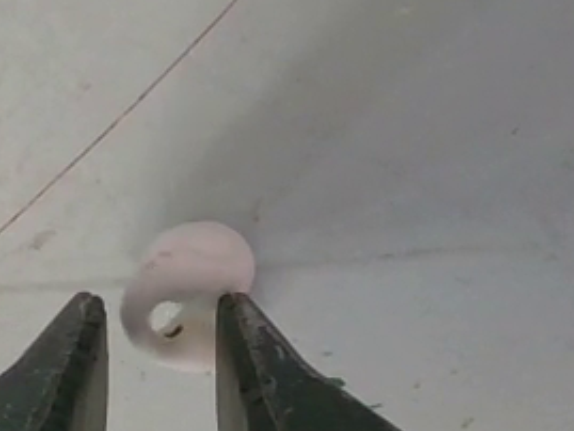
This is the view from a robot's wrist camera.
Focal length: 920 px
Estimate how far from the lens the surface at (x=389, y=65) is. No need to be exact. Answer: 0.15 metres.
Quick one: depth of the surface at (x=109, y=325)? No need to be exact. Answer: 0.17 metres.
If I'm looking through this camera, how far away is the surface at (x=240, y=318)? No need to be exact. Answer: 0.13 metres.
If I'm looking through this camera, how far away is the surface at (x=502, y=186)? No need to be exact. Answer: 0.16 metres.
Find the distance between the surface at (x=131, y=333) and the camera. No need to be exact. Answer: 0.16 metres.
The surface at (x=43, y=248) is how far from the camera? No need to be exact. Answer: 0.16 metres.
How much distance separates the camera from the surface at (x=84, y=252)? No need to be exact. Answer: 0.16 metres.
